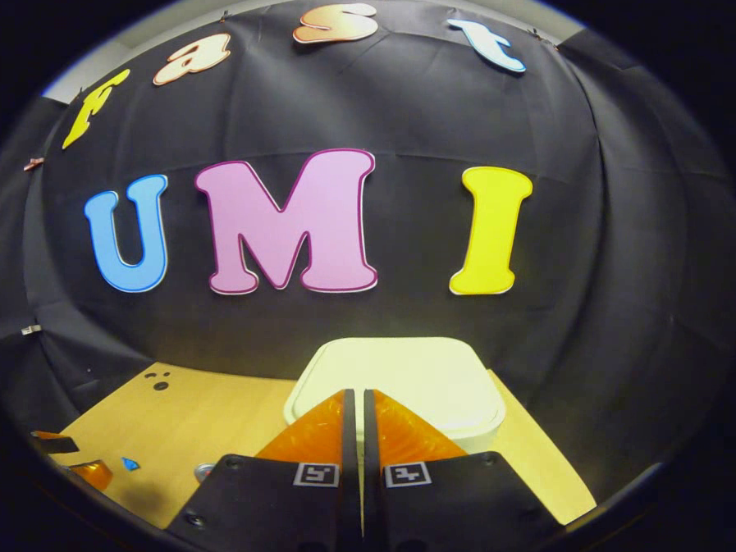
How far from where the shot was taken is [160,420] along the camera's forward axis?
407 millimetres

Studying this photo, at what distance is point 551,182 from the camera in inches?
17.44

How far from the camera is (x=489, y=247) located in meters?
0.492

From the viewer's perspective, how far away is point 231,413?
1.644ft

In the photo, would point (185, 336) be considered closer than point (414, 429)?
No

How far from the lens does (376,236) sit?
0.479 m

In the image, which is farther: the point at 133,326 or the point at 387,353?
the point at 133,326

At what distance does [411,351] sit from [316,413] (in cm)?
21.9

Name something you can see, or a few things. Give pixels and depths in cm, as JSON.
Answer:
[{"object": "bin", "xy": [405, 379], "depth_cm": 25.0}]

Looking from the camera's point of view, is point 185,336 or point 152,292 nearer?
point 152,292

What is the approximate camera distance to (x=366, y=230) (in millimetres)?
473

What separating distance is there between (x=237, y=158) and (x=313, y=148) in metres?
0.148

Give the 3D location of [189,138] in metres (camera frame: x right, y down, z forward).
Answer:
(-0.358, -0.325, 0.376)

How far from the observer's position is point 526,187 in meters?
0.445

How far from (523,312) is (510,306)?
0.155ft

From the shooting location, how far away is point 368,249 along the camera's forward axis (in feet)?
1.600

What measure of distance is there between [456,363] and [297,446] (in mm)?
234

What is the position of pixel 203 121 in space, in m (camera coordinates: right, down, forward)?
(-0.328, -0.361, 0.368)
